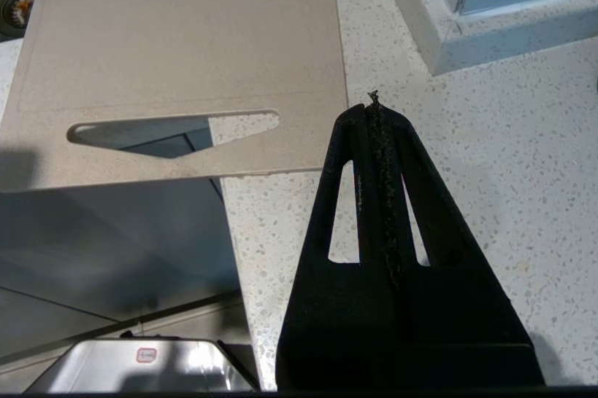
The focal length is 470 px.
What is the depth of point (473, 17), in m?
0.329
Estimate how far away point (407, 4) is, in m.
0.370
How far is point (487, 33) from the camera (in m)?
0.330
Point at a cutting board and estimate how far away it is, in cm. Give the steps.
Location: (178, 5)
Endpoints: (26, 34), (336, 12)
Size in the image = √((336 − 26)² + (34 − 12)²) = 311 px
True size ≈ 25.1 cm
Distance = focal length × true size / size in the image = 470 × 25.1 / 311 = 37.9 cm
